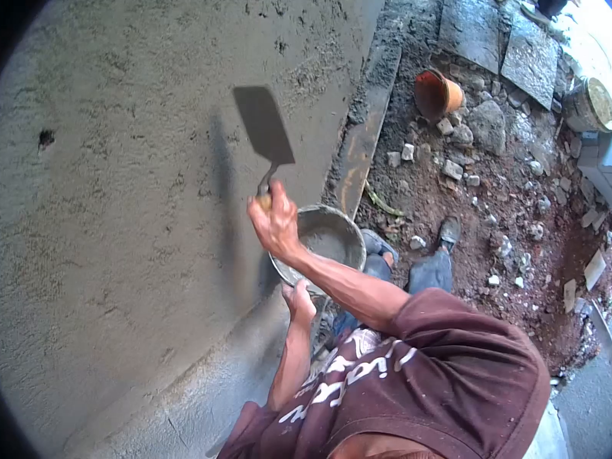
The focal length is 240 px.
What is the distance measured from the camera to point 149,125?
0.217 metres

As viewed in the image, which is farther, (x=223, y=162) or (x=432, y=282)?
(x=432, y=282)

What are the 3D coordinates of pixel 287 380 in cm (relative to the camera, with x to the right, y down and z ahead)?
(-4.3, 30.5, 40.7)

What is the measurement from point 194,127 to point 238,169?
0.480ft

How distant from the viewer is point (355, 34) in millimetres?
650

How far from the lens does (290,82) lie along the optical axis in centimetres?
45.6

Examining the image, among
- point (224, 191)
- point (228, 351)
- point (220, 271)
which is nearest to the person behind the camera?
point (224, 191)

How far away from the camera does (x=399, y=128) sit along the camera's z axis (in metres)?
1.106

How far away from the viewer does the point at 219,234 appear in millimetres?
439

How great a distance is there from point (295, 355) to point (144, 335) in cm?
30.7

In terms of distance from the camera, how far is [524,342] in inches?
4.76

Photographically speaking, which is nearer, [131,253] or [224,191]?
[131,253]

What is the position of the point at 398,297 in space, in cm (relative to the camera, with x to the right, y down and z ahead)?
(14.8, 11.0, 35.0)

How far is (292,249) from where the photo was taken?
0.376m

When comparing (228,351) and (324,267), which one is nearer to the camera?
(324,267)

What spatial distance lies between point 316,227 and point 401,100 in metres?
0.889

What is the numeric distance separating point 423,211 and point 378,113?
1.902 ft

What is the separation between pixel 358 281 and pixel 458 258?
1123 mm

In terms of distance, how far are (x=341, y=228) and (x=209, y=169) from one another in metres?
0.440

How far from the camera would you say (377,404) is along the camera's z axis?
0.167 m

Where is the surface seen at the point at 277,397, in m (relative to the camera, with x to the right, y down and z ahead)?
(-0.064, 0.327, 0.374)

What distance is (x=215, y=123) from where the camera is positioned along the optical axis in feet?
1.055

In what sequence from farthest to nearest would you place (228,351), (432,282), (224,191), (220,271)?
(228,351), (432,282), (220,271), (224,191)
